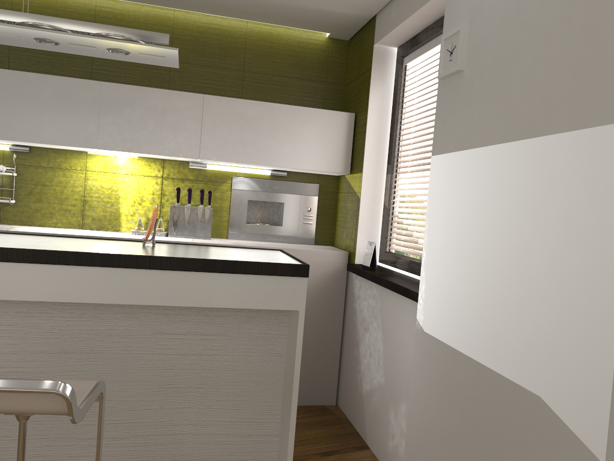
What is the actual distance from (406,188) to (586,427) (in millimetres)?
2120

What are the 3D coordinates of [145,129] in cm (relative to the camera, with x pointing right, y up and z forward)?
(-105, 66, 346)

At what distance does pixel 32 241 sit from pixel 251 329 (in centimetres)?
103

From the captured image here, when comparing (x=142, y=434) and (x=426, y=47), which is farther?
(x=426, y=47)

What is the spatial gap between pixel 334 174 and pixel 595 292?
9.14ft

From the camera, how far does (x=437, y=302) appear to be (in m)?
2.19

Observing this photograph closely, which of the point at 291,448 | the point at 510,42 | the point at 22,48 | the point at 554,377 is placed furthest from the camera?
the point at 22,48

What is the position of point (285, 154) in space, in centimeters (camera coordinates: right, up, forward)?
(-15, 53, 368)

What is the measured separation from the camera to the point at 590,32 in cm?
145

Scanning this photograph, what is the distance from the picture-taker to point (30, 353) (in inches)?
86.8

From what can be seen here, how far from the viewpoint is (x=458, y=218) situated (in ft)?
6.80

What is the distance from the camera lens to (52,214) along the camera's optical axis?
3.68m

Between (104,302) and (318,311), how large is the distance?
1.85 metres

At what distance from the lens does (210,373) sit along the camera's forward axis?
2379 millimetres

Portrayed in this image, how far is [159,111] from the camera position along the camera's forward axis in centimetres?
348

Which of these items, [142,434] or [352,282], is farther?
[352,282]

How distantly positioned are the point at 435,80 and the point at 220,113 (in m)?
9.05

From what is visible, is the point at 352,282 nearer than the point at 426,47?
No

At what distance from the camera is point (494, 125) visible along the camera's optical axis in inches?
73.6

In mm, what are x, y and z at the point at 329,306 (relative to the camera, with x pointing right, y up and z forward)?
(156, -526, 3688)

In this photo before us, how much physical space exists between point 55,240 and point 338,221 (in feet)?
7.02

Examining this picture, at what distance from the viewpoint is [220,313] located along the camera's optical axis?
2371 mm

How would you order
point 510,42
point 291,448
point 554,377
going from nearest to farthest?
1. point 554,377
2. point 510,42
3. point 291,448
